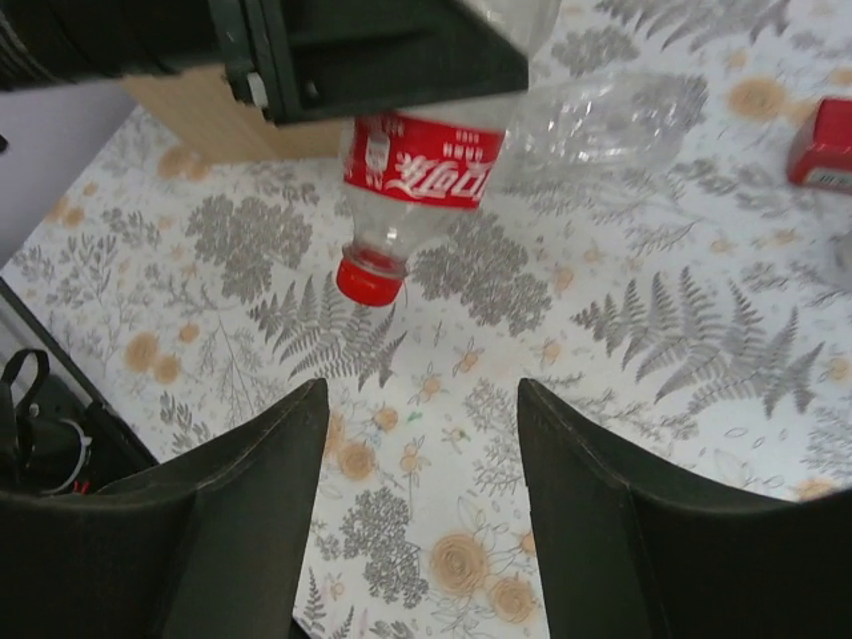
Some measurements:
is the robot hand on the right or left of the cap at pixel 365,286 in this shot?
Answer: right
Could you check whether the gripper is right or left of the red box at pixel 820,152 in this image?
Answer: left
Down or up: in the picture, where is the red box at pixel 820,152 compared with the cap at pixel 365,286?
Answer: up
